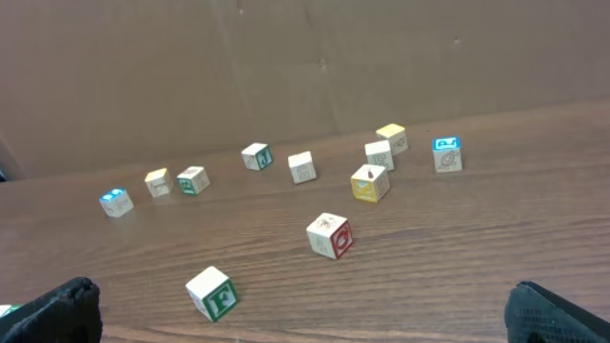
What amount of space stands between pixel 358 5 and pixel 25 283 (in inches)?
21.69

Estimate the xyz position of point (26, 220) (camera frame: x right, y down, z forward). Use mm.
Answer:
(-464, 82, 687)

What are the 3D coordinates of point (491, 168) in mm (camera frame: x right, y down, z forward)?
(210, -4, 451)

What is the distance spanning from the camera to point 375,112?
61.1 cm

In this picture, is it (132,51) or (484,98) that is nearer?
(484,98)

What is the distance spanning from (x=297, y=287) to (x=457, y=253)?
145 mm

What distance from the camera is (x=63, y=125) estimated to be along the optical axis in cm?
82.3

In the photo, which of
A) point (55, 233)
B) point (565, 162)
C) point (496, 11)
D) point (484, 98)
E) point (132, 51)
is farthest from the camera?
point (132, 51)

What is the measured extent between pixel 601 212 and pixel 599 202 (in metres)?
0.01

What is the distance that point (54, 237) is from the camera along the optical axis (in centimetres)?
60.4

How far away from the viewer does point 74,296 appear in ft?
0.28

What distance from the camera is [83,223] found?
616 millimetres

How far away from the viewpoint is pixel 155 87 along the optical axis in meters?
0.70

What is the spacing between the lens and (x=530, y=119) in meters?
0.52

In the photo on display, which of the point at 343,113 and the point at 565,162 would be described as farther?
the point at 343,113

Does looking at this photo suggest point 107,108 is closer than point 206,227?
No

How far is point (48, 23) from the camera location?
699 mm

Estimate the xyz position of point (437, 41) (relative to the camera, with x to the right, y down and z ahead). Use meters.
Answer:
(0.179, -0.175, 0.535)

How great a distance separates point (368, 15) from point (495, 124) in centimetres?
22.6

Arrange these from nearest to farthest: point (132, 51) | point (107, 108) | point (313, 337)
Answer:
point (313, 337) → point (132, 51) → point (107, 108)

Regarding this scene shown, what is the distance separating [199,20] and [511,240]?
51.7cm

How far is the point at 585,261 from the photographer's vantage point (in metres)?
0.31

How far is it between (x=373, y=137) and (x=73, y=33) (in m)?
0.54
